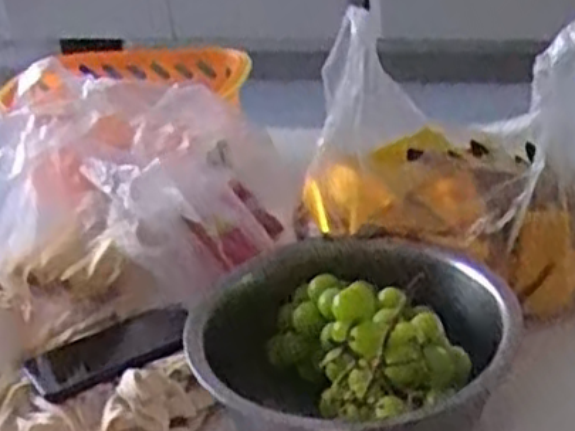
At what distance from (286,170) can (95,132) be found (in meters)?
0.237

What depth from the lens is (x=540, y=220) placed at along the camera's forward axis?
840 millimetres

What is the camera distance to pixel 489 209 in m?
0.823

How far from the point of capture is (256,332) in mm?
866

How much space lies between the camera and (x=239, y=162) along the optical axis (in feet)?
3.409

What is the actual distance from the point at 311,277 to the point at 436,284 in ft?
0.403

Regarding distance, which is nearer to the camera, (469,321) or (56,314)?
(469,321)

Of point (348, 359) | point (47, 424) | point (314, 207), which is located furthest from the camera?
point (314, 207)

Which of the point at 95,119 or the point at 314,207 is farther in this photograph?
the point at 95,119

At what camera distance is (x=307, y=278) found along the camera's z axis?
86.3cm

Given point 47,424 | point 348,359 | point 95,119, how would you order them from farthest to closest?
point 95,119 > point 47,424 > point 348,359

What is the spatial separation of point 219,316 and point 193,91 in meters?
0.347

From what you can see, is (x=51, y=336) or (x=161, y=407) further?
(x=51, y=336)

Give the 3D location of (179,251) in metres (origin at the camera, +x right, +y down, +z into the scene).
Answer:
(-0.115, 0.039, 1.005)

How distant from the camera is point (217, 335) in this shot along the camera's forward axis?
854 mm

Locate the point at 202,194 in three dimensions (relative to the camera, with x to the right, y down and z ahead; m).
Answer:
(-0.090, -0.022, 0.992)

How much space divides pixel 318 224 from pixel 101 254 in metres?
0.209

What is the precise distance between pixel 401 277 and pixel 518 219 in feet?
0.384

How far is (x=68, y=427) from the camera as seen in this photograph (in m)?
0.791

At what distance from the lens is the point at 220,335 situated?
856mm

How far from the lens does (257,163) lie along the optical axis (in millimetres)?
1079

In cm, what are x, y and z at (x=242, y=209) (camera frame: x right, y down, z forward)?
(-4.9, -0.7, 101.9)

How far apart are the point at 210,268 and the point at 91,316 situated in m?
0.187
